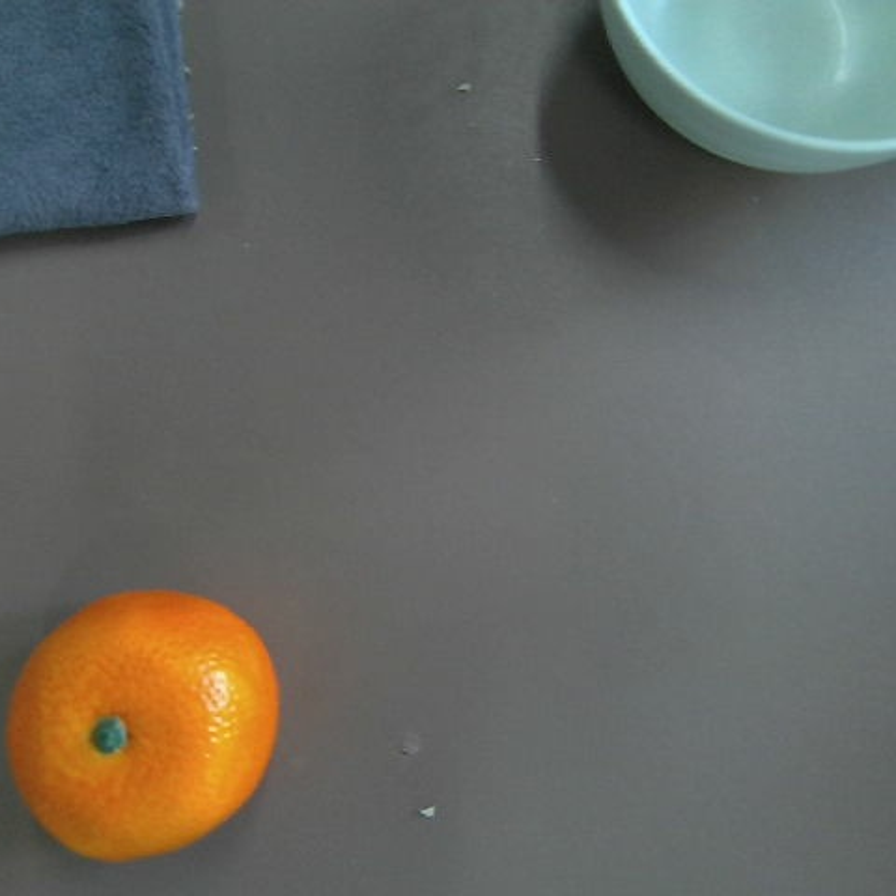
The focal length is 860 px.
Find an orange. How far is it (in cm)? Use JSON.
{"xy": [146, 708], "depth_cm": 22.2}
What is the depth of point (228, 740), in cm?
22.6
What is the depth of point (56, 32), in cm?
29.3
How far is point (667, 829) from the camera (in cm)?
26.5
